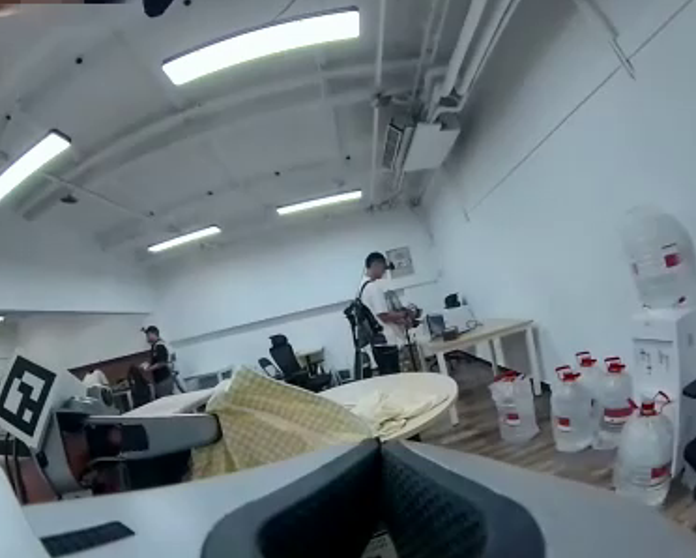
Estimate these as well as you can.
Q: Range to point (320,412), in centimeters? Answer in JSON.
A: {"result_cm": 22.4}
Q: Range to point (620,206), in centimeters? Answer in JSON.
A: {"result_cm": 129.6}
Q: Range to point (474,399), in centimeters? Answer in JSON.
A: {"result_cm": 281.8}
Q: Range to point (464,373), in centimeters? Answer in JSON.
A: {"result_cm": 391.9}
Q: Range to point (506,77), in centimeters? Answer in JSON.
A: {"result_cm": 214.5}
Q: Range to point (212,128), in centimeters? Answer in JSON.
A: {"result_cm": 286.9}
